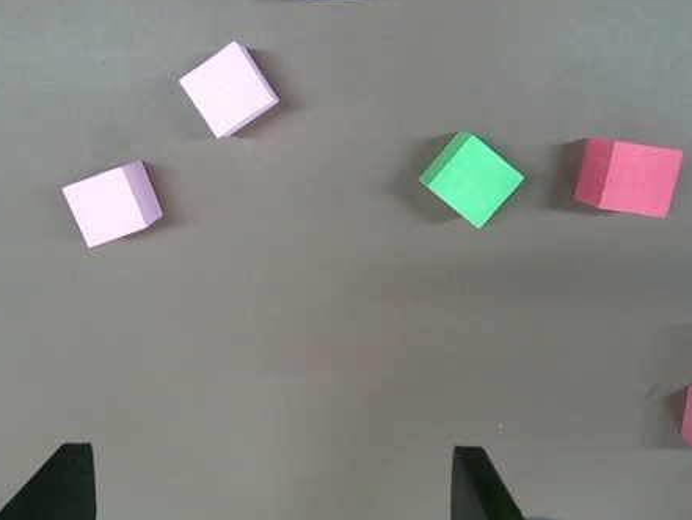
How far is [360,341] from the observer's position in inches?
25.48

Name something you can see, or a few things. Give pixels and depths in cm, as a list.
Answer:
- green block (469, 179): 54.6 cm
- red block (628, 178): 54.8 cm

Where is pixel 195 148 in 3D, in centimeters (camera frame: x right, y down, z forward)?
(-15.0, -11.0, 59.3)

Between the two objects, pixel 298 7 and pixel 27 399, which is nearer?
pixel 298 7

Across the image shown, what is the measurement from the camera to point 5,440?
0.669m

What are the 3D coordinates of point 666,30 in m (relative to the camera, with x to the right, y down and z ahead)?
(0.296, -0.213, 0.575)

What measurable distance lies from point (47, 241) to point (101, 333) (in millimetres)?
112

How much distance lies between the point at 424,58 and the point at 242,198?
222 mm

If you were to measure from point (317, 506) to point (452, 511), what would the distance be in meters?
0.567

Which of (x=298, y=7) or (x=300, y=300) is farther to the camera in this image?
(x=300, y=300)

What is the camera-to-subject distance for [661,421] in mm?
675

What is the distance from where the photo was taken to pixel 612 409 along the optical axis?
0.671 meters

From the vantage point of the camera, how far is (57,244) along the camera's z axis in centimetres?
61.4

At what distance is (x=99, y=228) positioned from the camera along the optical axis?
549 millimetres

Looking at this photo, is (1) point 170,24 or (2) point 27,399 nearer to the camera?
(1) point 170,24

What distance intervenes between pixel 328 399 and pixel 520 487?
0.784 ft

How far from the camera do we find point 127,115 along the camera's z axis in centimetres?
58.4

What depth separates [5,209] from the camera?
60.4 cm
